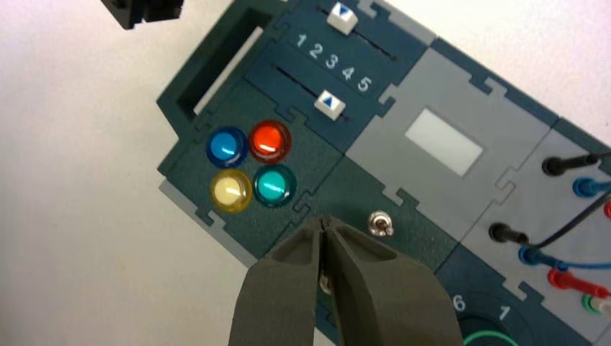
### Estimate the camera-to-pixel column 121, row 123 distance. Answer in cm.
34.5 centimeters.

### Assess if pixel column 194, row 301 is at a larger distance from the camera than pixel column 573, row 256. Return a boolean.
true

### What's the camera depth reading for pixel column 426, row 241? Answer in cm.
About 21.4 centimeters from the camera.

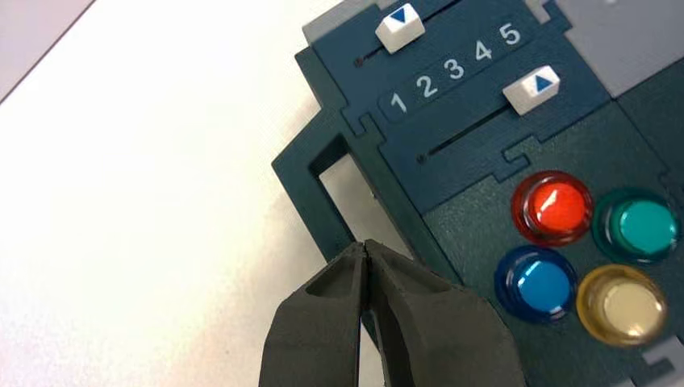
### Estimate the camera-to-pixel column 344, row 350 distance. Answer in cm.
7.0 centimeters.

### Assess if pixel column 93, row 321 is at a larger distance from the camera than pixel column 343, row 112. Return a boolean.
true

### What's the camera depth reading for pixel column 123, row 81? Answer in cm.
About 27.2 centimeters from the camera.

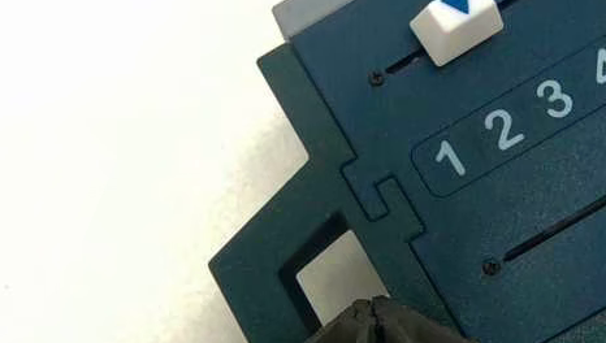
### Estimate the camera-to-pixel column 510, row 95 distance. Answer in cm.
14.3 centimeters.

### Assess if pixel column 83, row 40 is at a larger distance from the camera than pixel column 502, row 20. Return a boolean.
true

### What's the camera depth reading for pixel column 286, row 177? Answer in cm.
About 22.7 centimeters from the camera.

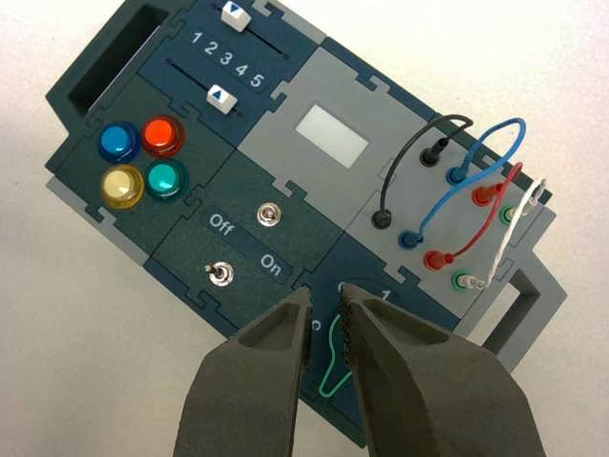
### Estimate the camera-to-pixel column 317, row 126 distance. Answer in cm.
30.0 centimeters.

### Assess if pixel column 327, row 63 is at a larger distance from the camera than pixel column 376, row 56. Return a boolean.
false

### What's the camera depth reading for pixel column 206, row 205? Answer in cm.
About 29.8 centimeters from the camera.

